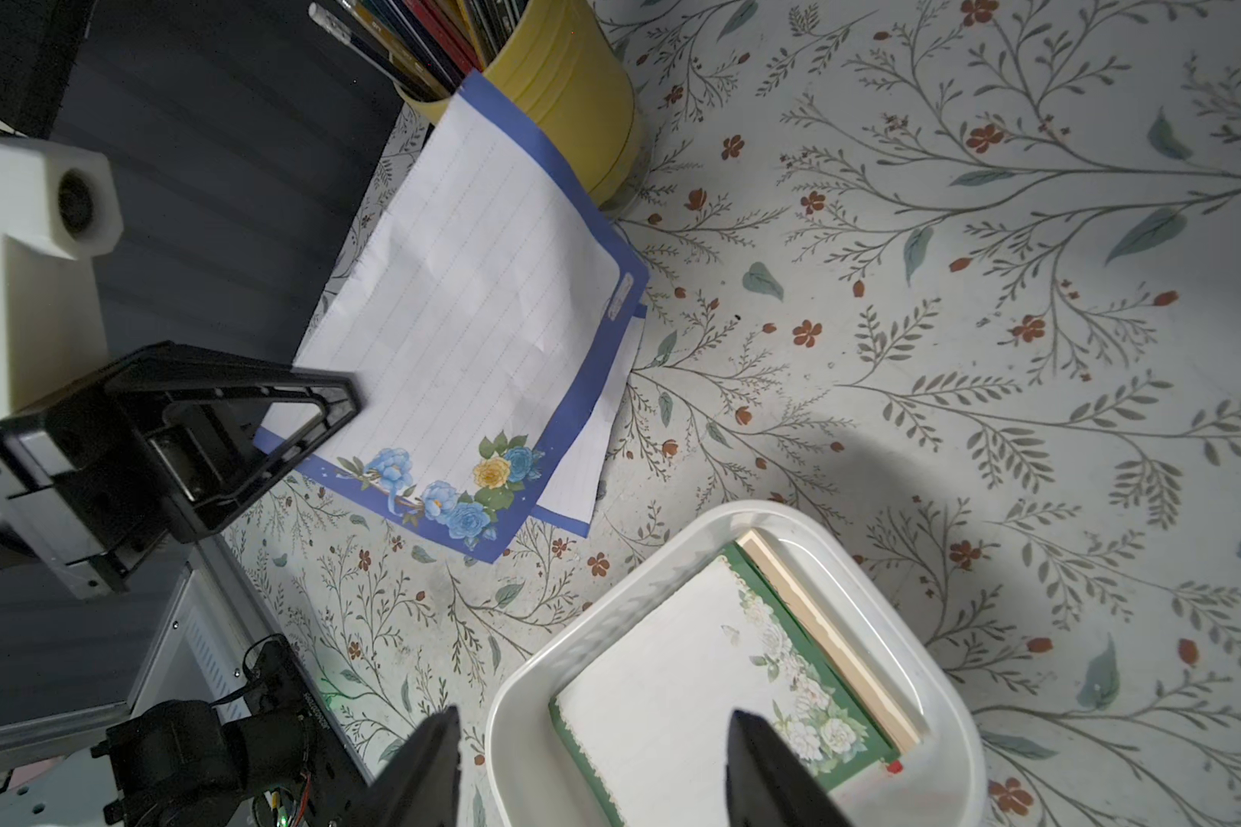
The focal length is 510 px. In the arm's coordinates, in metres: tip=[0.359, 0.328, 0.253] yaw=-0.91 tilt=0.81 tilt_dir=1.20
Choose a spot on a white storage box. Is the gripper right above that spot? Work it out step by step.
White storage box: pixel (914, 810)
Where the gripper would land: (795, 626)
Gap right in the image ≈ 0.051 m
Gap up in the image ≈ -0.073 m
Image right, in the arm's axes = (cos(yaw), sin(yaw)) = (cos(-0.91), sin(-0.91)) = (0.614, -0.790)
Image up, in the arm's axes = (-sin(yaw), cos(yaw)) = (0.790, 0.614)
Move = gap right * image right + gap up * image up = 0.051 * (0.614, -0.790) + (-0.073) * (0.790, 0.614) = (-0.026, -0.085) m
Goal = tip + move = (0.359, 0.328) + (-0.026, -0.085) = (0.333, 0.243) m
Distance to move = sqrt((-0.026)^2 + (-0.085)^2) = 0.089 m
Lined up (within 0.02 m)? 0.089 >= 0.02, so no
